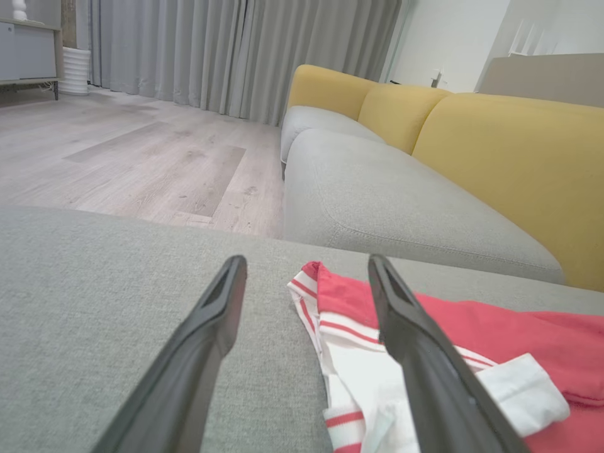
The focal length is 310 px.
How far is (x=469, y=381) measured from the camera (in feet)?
0.194

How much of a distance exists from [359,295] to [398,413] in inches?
3.25

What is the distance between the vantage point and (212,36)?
3096mm

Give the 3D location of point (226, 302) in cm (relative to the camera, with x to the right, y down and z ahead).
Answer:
(-2.0, 2.1, 8.3)

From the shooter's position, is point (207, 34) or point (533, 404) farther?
point (207, 34)

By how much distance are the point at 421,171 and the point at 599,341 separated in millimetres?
813

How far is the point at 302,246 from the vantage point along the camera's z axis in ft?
1.215

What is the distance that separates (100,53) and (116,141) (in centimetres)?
205.6

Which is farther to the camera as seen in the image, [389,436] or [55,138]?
[55,138]

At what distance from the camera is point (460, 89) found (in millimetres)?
1775

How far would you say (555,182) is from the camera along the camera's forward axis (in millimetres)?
744

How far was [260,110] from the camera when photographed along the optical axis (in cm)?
340.6

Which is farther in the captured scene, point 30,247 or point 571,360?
point 30,247

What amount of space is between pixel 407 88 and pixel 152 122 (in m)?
1.796

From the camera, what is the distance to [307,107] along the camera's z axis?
2.373 m

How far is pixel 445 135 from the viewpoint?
1.298m

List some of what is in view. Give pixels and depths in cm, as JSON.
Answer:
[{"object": "wooden floor", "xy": [91, 145], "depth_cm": 156.8}, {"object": "yellow backrest", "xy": [531, 156], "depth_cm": 83.3}]

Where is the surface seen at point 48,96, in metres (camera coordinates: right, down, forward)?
(-1.923, -0.990, 2.312)
